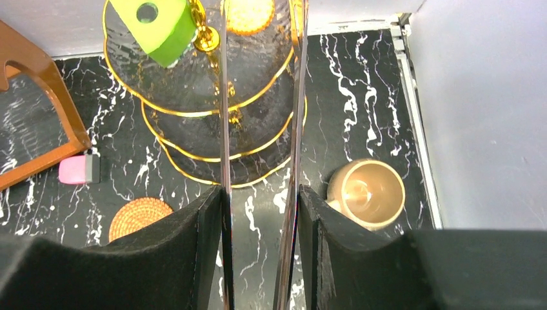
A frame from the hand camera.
[INFO] the beige mug left/right from fingers: right 153 mm
[INFO] remaining gripper advance to the beige mug: 155 mm
